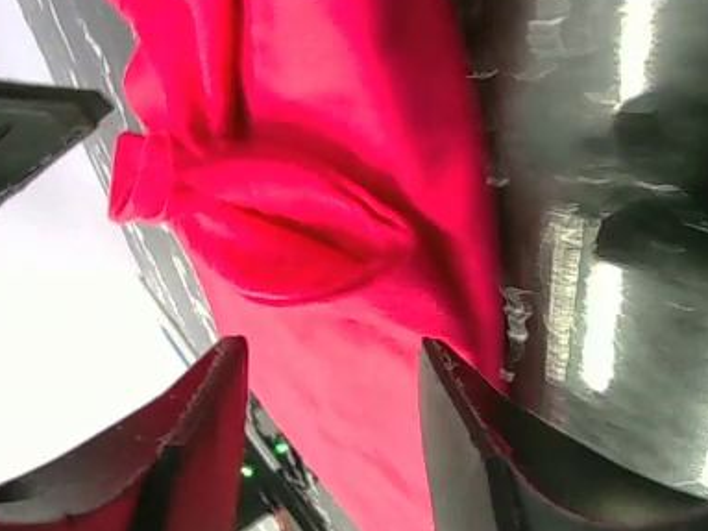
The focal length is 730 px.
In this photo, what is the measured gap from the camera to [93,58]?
17.26 inches

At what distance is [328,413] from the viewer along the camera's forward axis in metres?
0.286

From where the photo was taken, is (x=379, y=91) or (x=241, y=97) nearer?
(x=379, y=91)

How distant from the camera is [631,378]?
5.58 inches

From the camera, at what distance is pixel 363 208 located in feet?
0.493

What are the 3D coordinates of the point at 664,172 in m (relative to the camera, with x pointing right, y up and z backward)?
(0.047, 0.014, -0.109)

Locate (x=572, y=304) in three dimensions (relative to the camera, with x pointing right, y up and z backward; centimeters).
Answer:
(4.4, -0.8, -14.6)

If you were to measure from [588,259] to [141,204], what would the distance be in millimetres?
123

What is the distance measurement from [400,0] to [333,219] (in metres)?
0.051

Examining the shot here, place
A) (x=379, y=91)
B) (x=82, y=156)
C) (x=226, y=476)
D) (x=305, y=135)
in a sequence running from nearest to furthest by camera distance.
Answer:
(x=226, y=476), (x=379, y=91), (x=305, y=135), (x=82, y=156)

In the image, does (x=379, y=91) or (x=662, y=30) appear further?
(x=379, y=91)

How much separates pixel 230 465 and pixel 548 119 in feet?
0.256

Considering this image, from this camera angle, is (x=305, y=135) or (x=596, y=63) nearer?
(x=596, y=63)

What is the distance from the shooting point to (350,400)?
256mm

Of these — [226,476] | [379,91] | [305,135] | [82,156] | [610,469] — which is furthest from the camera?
[82,156]

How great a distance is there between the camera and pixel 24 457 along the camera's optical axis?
0.940m

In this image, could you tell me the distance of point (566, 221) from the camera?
0.135m

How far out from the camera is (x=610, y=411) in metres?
0.154

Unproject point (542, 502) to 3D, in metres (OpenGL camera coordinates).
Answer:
(0.016, -0.021, -0.063)

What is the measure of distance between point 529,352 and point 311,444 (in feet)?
0.612

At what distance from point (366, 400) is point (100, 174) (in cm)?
52.7

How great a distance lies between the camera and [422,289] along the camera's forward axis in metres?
0.154

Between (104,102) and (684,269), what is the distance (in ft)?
0.992
